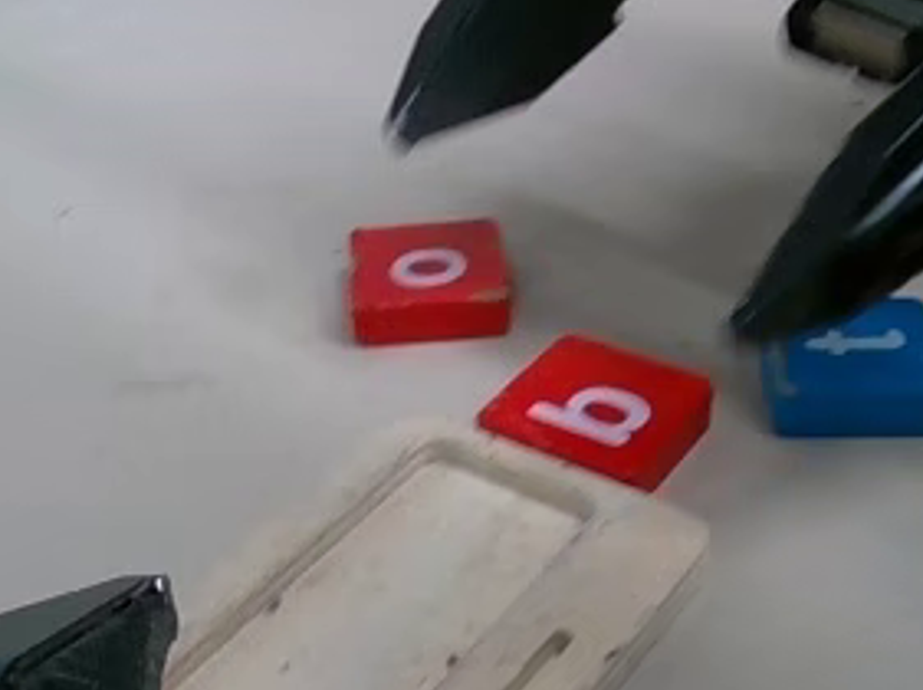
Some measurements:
the small red square block at x=612, y=409 width estimate = 3.3 cm.
the small red square block at x=612, y=409 depth value = 22.2 cm.
